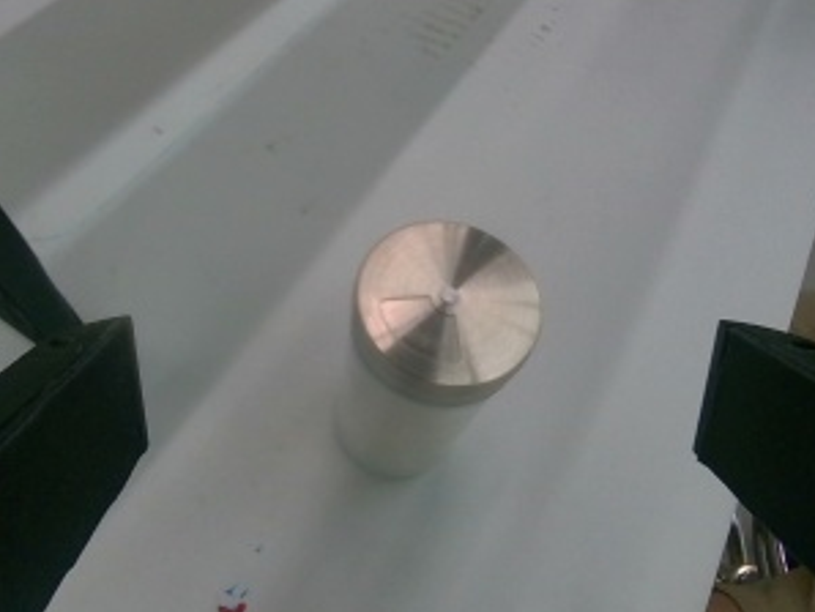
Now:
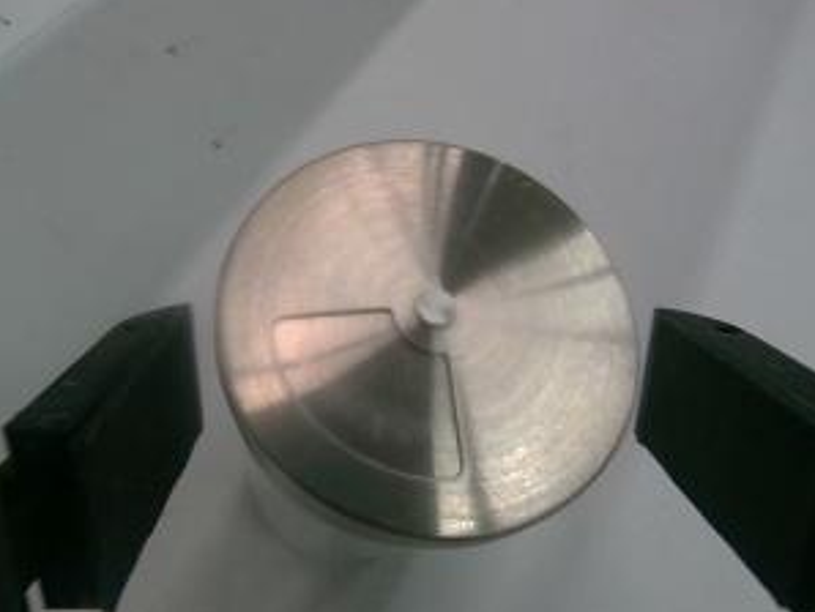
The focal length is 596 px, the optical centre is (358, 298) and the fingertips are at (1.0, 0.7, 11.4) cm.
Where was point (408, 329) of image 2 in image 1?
[437, 304]
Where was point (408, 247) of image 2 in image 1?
[437, 270]
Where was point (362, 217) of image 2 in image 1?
[415, 256]
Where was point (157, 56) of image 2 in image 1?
[260, 151]
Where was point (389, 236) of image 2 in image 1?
[428, 265]
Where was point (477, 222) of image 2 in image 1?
[471, 259]
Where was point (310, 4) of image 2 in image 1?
[364, 108]
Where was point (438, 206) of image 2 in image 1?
[453, 252]
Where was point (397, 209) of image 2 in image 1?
[432, 253]
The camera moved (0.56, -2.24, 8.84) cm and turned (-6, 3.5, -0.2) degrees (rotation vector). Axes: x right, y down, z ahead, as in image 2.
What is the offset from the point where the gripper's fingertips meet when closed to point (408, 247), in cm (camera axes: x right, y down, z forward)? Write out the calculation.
Match in image 1: (437, 270)
Lens distortion: small
Without the rotation = (437, 270) rotated by (6, -3.5, 0.2) degrees = (401, 207)
Disparity in y = 207 - 247 = -40 px
Pixels from centre = 207 - 298 = -91 px
Depth = (focal length * move down - pixels from centre * move ahead) / disparity = (596 * (-2.24) - (-91) * 8.84) / (-40) = (-1335.04 - (-804.44)) / (-40) = -530.6 / (-40) = 13.3 cm
Right of the camera = (x - centre x) * depth / focal length = (408 - 358) * 13.3 / 596 = 1.1 cm
Down from the camera = (y - centre y) * depth / focal length = (247 - 298) * 13.3 / 596 = -1.1 cm
From the fingertips = (right, down, depth) - fingertips = (1.1, -1.1, 13.3) - (1.0, 0.7, 11.4) = (0.1, -1.8, 1.9) cm
Is that point where the fingertips would close? no
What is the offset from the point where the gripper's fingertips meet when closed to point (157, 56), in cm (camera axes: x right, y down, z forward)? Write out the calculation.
Match in image 1: (260, 151)
Lens distortion: small
Without the rotation = (260, 151) rotated by (6, -3.5, 0.2) degrees = (219, 80)
Disparity in x = 219 - 157 = 62 px
Pixels from centre = 219 - 358 = -139 px
Depth = (focal length * move right - pixels from centre * move ahead) / disparity = (596 * 0.56 - (-139) * 8.84) / 62 = (333.76 - (-1228.76)) / 62 = 1562.52 / 62 = 25.2 cm
Right of the camera = (x - centre x) * depth / focal length = (157 - 358) * 25.2 / 596 = -8.5 cm
Down from the camera = (y - centre y) * depth / focal length = (56 - 298) * 25.2 / 596 = -10.2 cm
From the fingertips = (right, down, depth) - fingertips = (-8.5, -10.2, 25.2) - (1.0, 0.7, 11.4) = (-9.5, -10.9, 13.8) cm
Is that point where the fingertips would close? no
